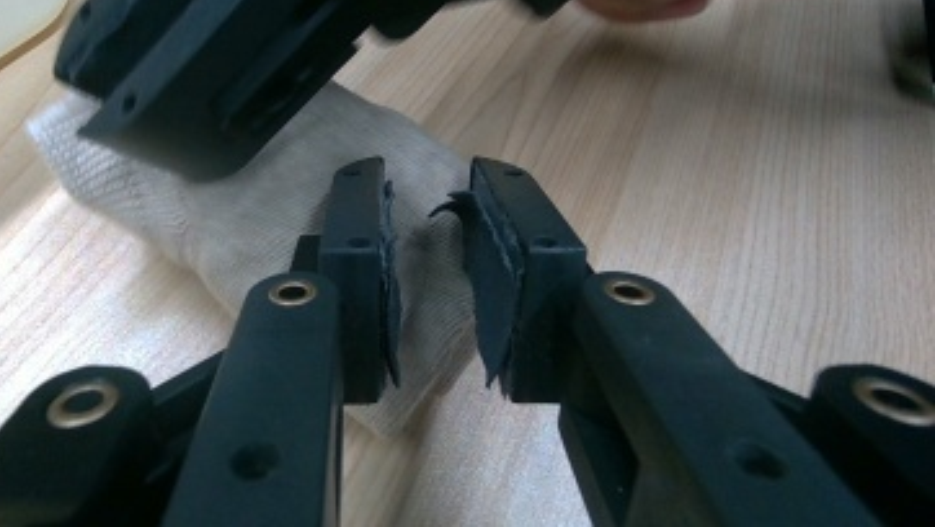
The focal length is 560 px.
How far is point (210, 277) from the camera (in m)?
0.10
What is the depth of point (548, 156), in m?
0.15
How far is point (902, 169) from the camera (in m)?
0.16
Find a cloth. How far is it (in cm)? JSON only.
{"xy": [226, 223], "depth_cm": 9.6}
